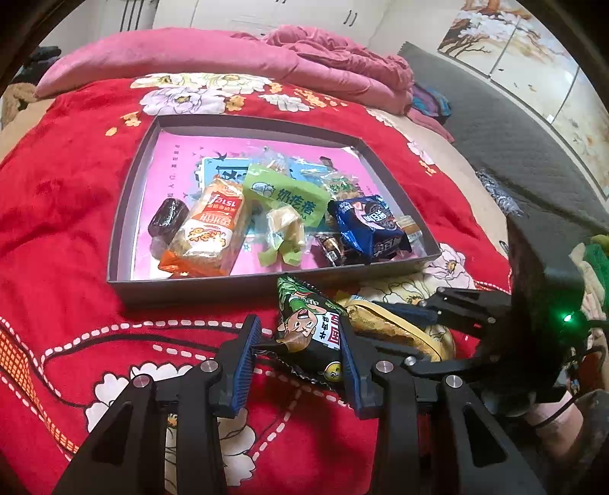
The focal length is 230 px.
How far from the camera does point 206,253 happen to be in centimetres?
14.1

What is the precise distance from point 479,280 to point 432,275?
118 mm

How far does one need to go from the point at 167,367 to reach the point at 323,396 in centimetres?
10.2

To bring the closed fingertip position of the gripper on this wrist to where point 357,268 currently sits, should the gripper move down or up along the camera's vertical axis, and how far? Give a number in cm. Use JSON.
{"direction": "up", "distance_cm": 2.9}

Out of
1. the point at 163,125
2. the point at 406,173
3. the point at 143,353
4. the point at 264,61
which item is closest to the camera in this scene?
the point at 143,353

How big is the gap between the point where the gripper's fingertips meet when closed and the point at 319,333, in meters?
0.034

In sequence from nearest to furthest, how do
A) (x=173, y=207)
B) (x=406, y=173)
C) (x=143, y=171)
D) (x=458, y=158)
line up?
(x=173, y=207)
(x=143, y=171)
(x=406, y=173)
(x=458, y=158)

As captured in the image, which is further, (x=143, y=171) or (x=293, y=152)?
(x=293, y=152)

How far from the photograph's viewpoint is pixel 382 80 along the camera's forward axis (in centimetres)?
71.5

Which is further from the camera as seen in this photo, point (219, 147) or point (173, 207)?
point (219, 147)

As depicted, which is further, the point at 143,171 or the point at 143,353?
the point at 143,171

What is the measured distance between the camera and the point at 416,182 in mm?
355

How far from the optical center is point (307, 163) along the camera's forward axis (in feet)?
0.922

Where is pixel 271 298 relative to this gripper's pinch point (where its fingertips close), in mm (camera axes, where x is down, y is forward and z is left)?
(-8, 34, 20)

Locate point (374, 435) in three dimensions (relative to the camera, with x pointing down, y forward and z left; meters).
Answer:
(0.124, 0.127, -0.053)

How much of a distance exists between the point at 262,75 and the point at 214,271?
0.592 m

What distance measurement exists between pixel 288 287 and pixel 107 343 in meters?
0.121

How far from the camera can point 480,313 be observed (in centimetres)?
14.4

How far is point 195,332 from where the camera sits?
0.133 metres

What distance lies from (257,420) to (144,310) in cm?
9.9

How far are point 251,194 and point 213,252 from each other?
0.201 feet

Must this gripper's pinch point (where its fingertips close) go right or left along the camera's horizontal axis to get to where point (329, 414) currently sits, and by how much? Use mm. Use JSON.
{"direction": "right", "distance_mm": 19}

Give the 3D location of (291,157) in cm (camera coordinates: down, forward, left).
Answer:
(-13.0, 27.6, 1.1)

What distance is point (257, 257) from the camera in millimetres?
181

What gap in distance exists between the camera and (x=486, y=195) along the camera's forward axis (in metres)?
0.742

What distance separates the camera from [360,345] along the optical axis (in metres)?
0.091

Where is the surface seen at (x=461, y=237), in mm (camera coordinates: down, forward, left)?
(-41, 332, -276)
